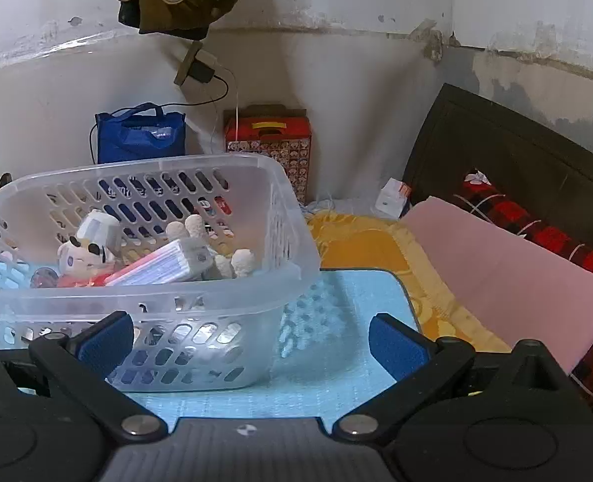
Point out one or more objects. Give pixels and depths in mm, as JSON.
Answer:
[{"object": "blue mat", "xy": [346, 373], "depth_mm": 285}]

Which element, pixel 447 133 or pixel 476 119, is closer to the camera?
pixel 476 119

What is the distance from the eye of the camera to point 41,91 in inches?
31.41

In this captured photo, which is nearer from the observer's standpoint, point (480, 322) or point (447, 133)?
point (480, 322)

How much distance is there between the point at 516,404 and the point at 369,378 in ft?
0.781

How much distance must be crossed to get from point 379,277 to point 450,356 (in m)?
0.306

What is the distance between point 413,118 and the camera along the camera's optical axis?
1.202m

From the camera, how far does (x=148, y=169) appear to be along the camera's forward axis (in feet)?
1.038

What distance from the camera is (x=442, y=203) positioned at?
34.30 inches

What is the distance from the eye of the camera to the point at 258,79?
99.3 centimetres

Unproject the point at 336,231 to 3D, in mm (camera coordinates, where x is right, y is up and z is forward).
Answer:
(96, 23, 886)

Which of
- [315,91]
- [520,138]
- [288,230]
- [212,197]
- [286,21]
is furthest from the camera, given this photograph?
[315,91]

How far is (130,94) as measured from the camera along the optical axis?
89.8 cm

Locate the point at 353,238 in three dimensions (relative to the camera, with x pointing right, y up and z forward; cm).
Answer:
(13.4, 0.5, 85.5)

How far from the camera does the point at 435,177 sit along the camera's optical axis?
112.1 centimetres

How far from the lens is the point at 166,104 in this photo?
35.44 inches

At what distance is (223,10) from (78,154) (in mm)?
598

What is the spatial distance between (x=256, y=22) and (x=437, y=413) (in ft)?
3.488
